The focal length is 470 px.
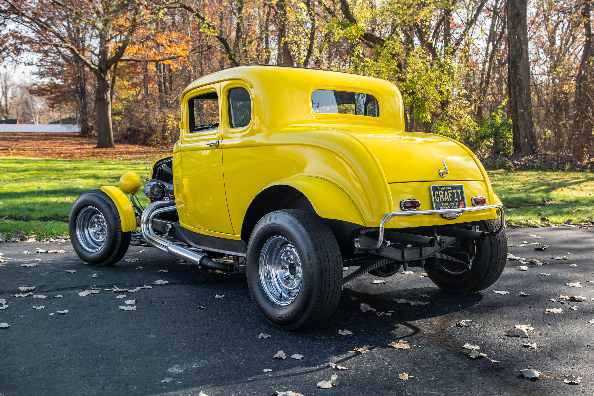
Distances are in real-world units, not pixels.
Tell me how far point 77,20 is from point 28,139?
18.2 metres

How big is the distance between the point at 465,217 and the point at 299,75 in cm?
208

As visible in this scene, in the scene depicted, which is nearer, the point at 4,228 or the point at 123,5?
the point at 4,228

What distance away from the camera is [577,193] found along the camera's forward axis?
39.2 ft

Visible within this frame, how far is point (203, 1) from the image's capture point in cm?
2475

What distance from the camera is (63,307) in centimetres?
432

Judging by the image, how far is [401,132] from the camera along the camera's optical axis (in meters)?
4.71

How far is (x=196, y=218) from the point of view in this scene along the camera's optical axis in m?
5.20

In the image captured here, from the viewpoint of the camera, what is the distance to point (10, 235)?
24.4 feet

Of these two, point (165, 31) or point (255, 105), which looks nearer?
point (255, 105)

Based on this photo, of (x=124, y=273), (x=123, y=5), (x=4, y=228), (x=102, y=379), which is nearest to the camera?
(x=102, y=379)

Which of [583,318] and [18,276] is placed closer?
[583,318]

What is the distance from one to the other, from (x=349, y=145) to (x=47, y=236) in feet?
19.7

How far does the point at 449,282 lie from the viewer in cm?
492

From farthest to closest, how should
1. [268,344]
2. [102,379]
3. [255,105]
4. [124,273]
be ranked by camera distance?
[124,273] > [255,105] > [268,344] > [102,379]

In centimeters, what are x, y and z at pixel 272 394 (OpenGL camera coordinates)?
(-15, -118, -281)

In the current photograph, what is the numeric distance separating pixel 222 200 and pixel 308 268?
158 cm

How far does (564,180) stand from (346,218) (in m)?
13.0

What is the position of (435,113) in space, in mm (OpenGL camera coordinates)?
(5013, 3046, -16953)

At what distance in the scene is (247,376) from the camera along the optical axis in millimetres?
3027

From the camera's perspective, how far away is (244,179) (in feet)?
14.7

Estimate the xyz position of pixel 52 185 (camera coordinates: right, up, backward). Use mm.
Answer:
(-6457, 339, -12367)

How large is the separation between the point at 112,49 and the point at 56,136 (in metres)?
17.2
